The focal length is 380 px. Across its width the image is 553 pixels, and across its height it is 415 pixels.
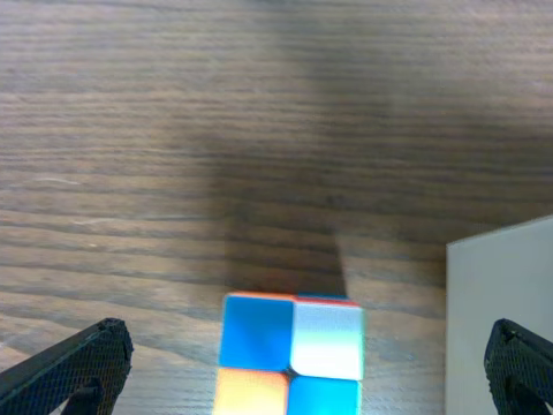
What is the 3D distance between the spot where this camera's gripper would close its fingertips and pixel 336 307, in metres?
0.039

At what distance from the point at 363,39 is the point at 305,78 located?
40mm

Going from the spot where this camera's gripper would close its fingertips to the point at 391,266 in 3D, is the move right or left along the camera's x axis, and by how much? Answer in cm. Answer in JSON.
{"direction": "right", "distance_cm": 5.1}

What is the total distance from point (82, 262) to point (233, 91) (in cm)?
11.7

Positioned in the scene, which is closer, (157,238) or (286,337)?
(286,337)

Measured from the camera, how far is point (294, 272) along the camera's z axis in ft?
0.598

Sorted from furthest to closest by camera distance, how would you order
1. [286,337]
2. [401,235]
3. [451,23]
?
[451,23], [401,235], [286,337]

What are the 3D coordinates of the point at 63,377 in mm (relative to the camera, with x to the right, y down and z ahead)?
(-42, 34, 77)

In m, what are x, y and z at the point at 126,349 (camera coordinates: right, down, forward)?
(-0.039, 0.038, 0.101)

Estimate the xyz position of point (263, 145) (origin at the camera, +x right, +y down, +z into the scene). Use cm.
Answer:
(-0.7, -3.2, 19.6)

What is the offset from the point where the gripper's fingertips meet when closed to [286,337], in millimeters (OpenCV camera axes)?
(-2, 11, 34)

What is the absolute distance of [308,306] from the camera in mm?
131

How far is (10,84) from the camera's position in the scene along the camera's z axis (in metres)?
0.216

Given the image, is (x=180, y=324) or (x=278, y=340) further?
(x=180, y=324)

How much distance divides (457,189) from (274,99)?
0.348 feet

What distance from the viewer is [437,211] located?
0.182m

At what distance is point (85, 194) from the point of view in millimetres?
199

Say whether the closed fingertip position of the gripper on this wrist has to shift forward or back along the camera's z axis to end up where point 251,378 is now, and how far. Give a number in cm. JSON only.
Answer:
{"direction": "forward", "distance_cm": 3.3}

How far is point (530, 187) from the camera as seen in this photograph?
180mm

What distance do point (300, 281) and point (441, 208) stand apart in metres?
0.080

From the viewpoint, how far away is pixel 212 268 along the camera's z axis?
186 mm

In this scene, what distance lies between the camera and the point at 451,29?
20.1cm

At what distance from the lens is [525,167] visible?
0.183 metres

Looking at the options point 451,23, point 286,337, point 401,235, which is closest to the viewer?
point 286,337

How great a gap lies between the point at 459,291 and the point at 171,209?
0.472 feet

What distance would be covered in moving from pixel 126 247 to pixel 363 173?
0.125 metres

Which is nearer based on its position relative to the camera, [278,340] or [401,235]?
[278,340]
